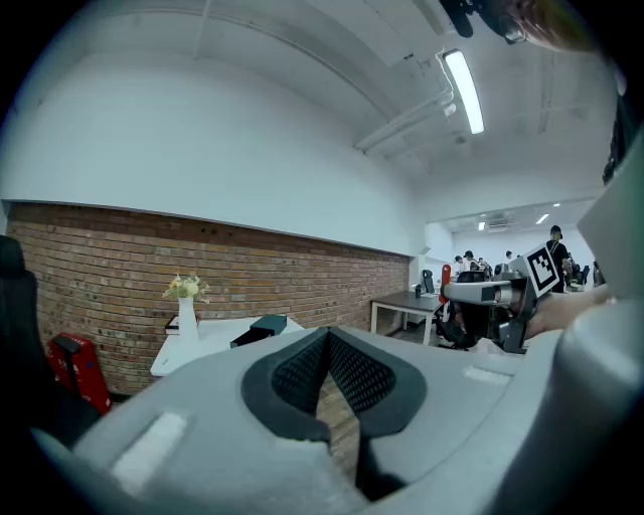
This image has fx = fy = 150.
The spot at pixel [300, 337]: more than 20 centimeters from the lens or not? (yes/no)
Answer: no
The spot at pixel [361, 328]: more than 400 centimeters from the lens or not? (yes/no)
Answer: no
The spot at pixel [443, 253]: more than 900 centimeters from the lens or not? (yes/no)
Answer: no
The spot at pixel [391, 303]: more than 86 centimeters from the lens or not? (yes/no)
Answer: yes
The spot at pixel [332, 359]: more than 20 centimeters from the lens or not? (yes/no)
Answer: no
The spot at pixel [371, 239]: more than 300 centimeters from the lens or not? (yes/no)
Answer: no
